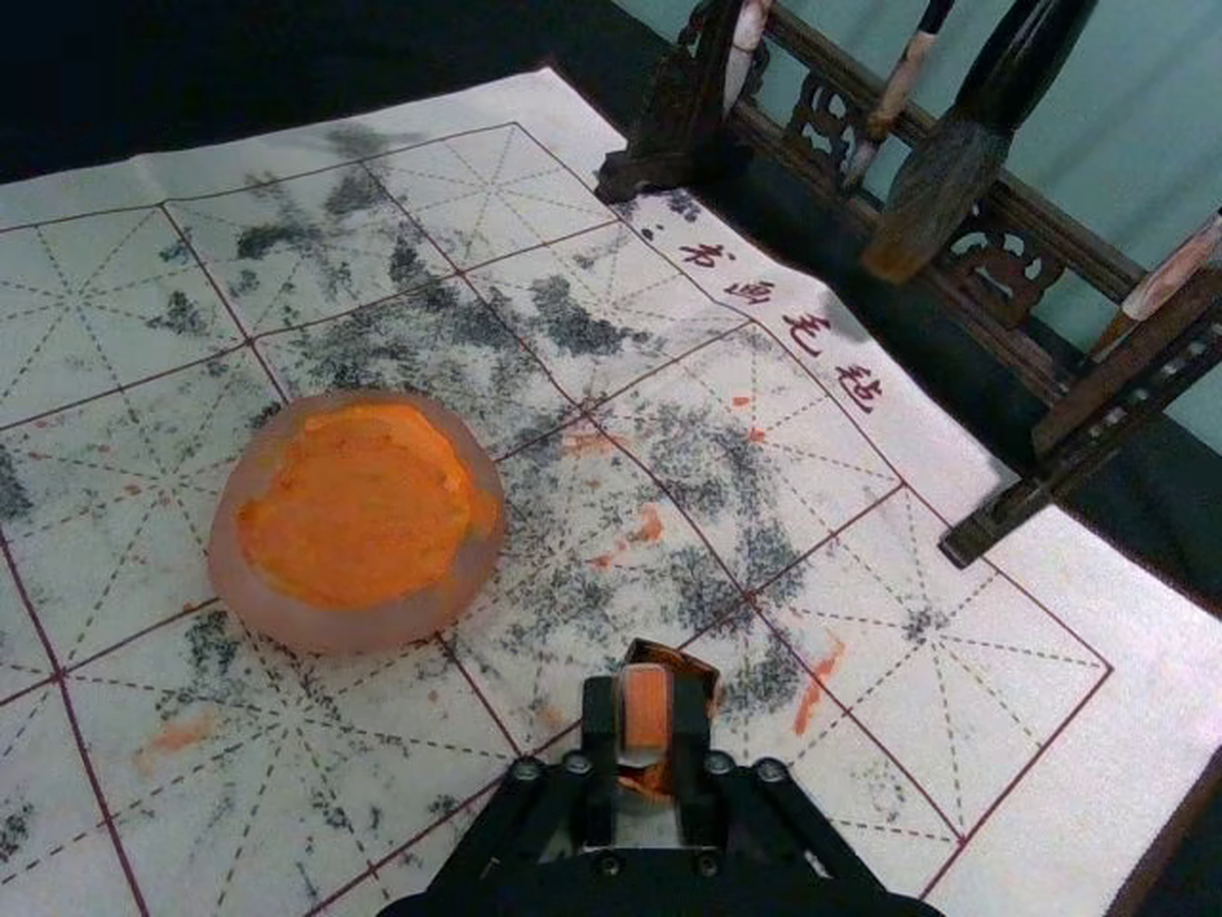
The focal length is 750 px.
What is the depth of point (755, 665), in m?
0.259
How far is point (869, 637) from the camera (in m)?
0.272
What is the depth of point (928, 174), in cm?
27.1
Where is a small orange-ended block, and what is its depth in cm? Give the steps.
Position in the image: (642, 682)
Endpoints: (646, 665), (646, 753)
Size in pixels = 753 - 665 = 88 px
Actual size ~ 1.7 cm
Depth = focal length * actual size / size in pixels = 750 * 1.7 / 88 = 14.5 cm
